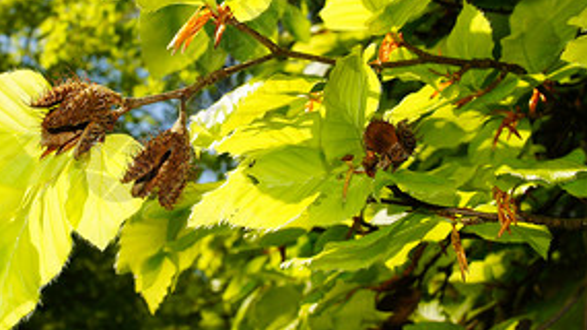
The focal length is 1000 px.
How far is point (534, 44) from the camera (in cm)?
38.1
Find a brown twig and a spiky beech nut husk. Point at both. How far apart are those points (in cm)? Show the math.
Brown twig: at (194, 87), depth ≈ 27.6 cm
Spiky beech nut husk: at (77, 116), depth ≈ 26.7 cm
Difference across the image ≈ 3.2 cm
Depth difference = 27.6 − 26.7 = 0.9 cm
Distance = √(difference across the image² + depth difference²) = √(3.2² + 0.9²) = 3.3 cm
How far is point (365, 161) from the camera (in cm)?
29.3
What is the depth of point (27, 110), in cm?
26.6
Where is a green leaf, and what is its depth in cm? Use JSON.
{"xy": [5, 258], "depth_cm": 25.5}
